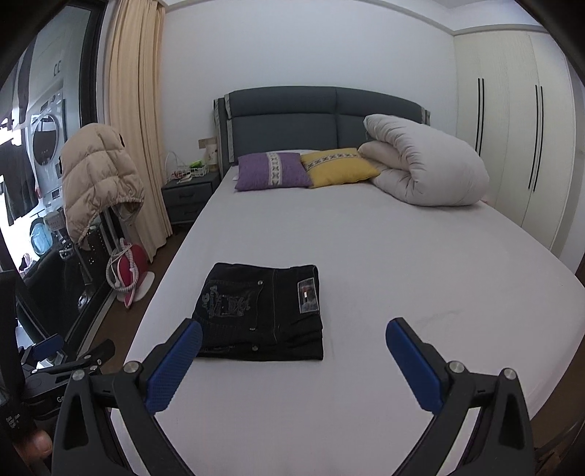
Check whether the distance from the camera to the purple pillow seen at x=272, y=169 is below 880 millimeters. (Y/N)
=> N.
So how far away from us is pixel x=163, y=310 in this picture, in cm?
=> 44.6 centimeters.
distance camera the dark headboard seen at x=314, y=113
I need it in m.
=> 1.651 meters.
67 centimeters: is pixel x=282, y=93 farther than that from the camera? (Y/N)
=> Y.
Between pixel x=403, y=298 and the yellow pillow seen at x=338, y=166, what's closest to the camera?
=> Pixel x=403, y=298.
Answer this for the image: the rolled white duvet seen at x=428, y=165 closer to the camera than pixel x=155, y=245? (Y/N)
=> Y.
